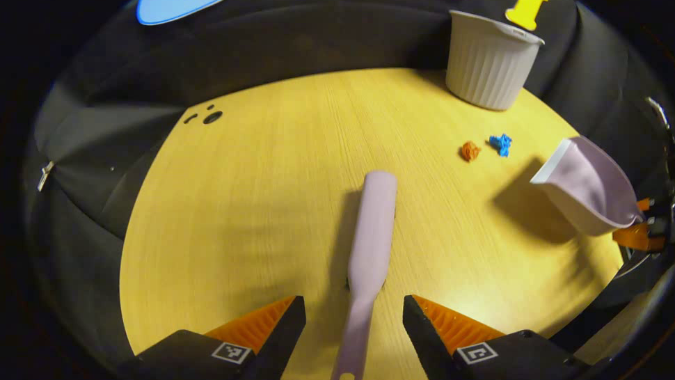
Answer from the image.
Check the photo: how much farther is the spot at (438, 250) than the spot at (392, 351), in cm?
Answer:
6.2 cm
hey which is further back, the spot at (447, 105) or the spot at (161, 222)
Answer:
The spot at (447, 105)
From this vantage point, how far off is the spot at (486, 179), in cm?
Answer:
27.6 cm
